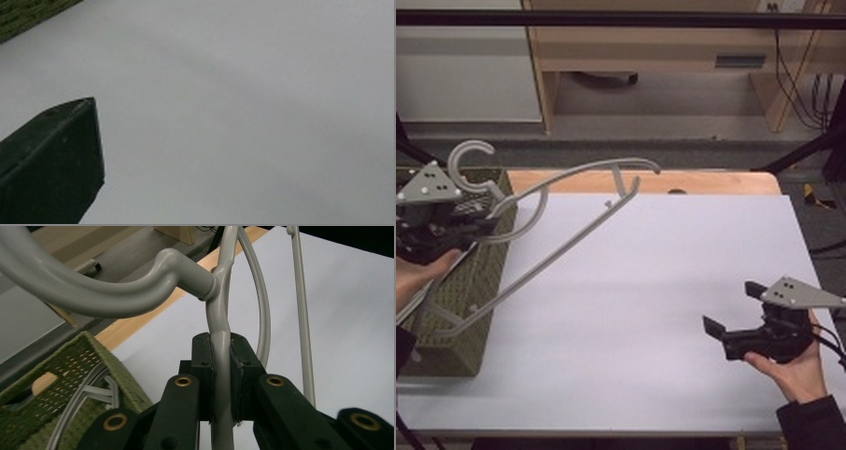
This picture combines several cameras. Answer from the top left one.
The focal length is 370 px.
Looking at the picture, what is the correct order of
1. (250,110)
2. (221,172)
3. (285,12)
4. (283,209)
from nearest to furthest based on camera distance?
1. (283,209)
2. (221,172)
3. (250,110)
4. (285,12)

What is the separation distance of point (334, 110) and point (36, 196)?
0.794 ft

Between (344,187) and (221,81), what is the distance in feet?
0.447

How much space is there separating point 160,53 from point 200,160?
0.448 ft

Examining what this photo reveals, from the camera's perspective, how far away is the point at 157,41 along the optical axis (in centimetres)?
37.4

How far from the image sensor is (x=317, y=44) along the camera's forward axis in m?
0.327

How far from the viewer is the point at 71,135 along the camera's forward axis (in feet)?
0.276

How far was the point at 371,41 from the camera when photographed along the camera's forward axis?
1.041 ft

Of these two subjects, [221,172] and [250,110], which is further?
[250,110]

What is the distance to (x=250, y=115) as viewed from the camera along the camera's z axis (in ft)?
0.936

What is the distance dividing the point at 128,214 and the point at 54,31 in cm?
25.6

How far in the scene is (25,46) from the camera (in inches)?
16.01

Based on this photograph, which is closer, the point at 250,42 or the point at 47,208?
the point at 47,208

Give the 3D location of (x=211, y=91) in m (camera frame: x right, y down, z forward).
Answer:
(0.013, -0.017, 0.312)

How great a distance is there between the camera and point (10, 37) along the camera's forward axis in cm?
42.2

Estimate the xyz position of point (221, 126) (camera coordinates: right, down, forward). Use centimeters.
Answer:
(2.0, 1.1, 28.3)

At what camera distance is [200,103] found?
0.996 ft

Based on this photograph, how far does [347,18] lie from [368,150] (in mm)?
162

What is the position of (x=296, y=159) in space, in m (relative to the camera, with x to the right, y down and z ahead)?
(0.070, 0.033, 0.251)

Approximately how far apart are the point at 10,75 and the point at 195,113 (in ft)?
0.651

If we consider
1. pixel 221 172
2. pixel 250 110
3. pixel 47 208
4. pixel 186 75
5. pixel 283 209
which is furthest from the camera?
pixel 186 75

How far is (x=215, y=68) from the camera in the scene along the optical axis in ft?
1.085

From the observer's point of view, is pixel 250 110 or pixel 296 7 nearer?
pixel 250 110
